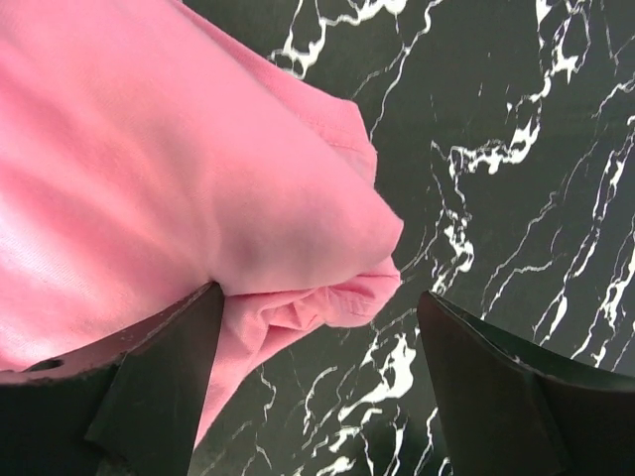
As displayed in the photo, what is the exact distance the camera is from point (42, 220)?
125 millimetres

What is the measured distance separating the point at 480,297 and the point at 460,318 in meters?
0.143

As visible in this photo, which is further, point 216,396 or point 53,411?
point 216,396

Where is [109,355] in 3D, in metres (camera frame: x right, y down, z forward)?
(-0.043, 0.023, 0.079)

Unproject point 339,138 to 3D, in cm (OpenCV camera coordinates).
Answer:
(0.8, -4.3, 16.1)

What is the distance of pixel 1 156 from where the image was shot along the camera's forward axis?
118mm

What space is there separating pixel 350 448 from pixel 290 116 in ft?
0.611

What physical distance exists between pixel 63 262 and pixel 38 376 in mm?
82

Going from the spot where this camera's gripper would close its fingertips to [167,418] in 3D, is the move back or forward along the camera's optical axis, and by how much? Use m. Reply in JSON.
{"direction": "back", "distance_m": 0.053}

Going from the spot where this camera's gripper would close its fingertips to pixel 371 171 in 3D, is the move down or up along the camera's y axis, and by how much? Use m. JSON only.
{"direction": "up", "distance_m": 0.051}

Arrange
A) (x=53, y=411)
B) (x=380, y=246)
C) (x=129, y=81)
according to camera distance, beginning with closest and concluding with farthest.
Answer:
(x=53, y=411)
(x=129, y=81)
(x=380, y=246)

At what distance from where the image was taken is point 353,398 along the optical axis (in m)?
0.214

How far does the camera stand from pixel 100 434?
0.068 metres

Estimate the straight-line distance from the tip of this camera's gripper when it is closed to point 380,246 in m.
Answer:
0.030

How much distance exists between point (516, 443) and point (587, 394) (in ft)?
0.086

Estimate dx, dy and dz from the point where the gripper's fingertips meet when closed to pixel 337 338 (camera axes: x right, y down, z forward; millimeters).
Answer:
(10, 31, 53)

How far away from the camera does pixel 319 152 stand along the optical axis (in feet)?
0.457

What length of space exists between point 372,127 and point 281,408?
14.7cm

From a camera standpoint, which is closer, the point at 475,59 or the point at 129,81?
the point at 129,81

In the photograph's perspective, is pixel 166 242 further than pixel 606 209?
No

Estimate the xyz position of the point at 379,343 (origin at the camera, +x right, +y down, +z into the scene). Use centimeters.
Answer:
(3.2, 5.6, 21.3)

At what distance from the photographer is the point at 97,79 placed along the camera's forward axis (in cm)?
11.8

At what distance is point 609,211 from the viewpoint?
262 mm

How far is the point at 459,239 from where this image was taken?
21.7cm

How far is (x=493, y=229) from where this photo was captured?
0.739 feet

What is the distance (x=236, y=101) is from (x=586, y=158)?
0.226 meters

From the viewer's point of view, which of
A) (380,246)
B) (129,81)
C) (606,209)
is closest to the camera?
(129,81)
